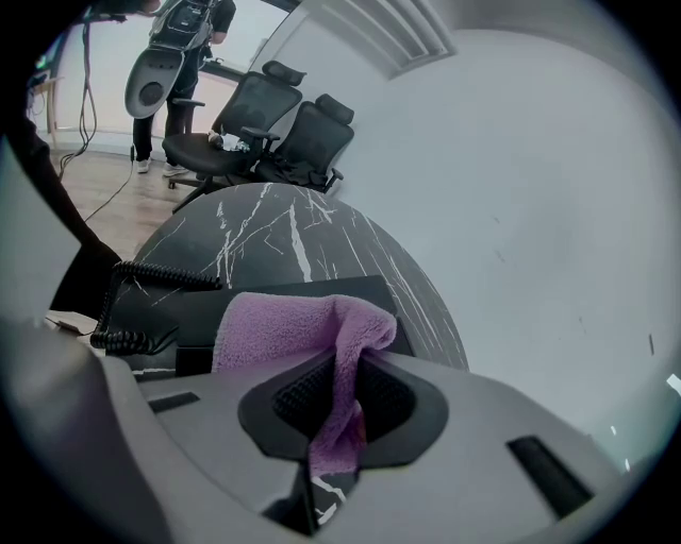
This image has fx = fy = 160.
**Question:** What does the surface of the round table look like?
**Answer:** It is dark with white, marble-like veins running across it.

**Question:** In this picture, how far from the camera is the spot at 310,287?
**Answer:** About 13.6 cm

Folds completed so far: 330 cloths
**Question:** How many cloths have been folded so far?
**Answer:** 330 cloths

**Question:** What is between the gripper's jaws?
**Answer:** A purple cloth

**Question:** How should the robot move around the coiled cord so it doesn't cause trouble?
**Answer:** Keep clear to avoid snagging it

